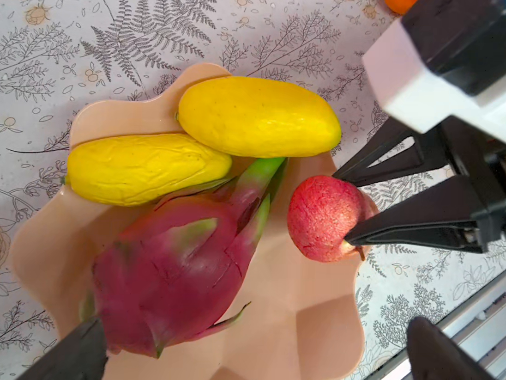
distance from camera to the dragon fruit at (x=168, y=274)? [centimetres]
approximately 18.1 centimetres
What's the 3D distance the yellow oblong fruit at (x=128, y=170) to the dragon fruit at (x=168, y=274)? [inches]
approximately 2.9 inches
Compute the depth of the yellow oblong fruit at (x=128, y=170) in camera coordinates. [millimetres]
approximately 215 millimetres
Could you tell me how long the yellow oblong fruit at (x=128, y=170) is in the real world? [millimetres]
approximately 115 millimetres
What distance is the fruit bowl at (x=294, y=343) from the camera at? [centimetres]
approximately 24.0 centimetres
